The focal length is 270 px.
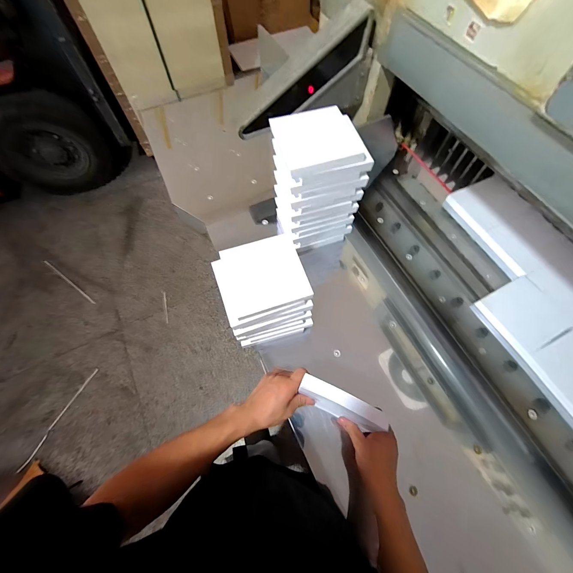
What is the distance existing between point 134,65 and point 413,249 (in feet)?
5.888

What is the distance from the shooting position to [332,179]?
0.562 metres

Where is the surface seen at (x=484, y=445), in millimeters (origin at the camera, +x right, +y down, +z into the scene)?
(687, 554, 938)

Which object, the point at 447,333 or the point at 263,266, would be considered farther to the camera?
the point at 447,333

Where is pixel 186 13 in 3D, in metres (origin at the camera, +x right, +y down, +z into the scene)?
(-0.531, -1.446, 1.429)

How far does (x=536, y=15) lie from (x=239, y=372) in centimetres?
147.2

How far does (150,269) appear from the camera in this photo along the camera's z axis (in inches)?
64.24

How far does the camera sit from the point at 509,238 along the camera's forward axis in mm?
728

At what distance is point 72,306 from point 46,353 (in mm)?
267

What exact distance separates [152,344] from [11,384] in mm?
692

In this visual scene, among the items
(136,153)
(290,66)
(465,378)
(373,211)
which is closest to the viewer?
(290,66)

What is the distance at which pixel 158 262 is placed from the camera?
1648 millimetres

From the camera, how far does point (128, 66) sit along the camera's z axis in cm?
150.6

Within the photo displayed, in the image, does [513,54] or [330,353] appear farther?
[330,353]

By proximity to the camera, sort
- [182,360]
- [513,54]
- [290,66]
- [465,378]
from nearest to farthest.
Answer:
[513,54] → [290,66] → [465,378] → [182,360]

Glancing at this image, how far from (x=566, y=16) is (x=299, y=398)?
0.692 m

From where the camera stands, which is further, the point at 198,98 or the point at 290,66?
the point at 198,98

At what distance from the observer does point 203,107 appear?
1798mm

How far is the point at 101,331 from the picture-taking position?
5.142 feet

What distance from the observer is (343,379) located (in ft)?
5.326

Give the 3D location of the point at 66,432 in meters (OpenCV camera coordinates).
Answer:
(-1.037, 0.691, 1.272)

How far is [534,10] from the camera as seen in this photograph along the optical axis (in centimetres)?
38.7

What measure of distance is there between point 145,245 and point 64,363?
2.448 feet
